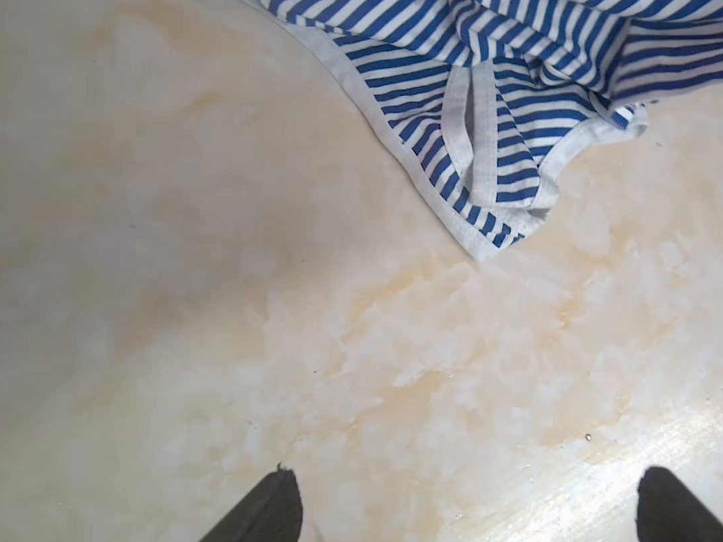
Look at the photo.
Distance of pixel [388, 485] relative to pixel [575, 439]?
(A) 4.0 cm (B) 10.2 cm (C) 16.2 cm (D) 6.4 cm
(B) 10.2 cm
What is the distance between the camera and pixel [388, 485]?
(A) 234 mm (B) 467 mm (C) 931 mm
(A) 234 mm
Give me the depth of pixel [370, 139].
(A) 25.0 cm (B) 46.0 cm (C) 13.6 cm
(A) 25.0 cm
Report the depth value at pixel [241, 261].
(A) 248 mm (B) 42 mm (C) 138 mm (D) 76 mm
(A) 248 mm
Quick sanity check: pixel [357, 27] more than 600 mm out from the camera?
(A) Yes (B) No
(B) No
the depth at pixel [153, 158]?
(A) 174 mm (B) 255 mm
(B) 255 mm
